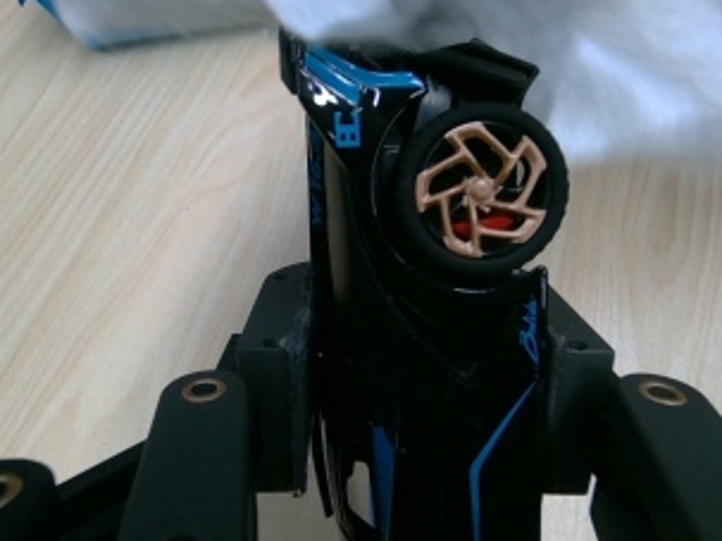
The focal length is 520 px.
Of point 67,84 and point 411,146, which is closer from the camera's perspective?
point 411,146

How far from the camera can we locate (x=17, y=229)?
0.213 meters

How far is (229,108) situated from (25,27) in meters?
0.131

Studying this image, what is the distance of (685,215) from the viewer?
0.201m

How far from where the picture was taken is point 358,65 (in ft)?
0.258

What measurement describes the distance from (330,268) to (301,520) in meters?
0.109

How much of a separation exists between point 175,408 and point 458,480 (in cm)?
4.4

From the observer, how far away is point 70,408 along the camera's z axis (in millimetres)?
180

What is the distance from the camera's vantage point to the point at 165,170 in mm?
222

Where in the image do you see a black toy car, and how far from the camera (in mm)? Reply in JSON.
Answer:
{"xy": [422, 280], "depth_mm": 78}

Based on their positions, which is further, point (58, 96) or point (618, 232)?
point (58, 96)

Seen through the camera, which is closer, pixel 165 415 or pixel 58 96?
pixel 165 415

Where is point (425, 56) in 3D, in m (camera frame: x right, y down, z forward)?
(0.010, -0.034, 0.082)

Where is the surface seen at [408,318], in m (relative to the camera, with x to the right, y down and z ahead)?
(0.007, 0.007, 0.079)

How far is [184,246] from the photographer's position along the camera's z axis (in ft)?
0.675

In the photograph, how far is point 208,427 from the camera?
0.205 ft

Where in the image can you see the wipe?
[623, 65]

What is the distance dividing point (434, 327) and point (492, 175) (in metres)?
0.024

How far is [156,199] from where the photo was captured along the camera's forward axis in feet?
0.710
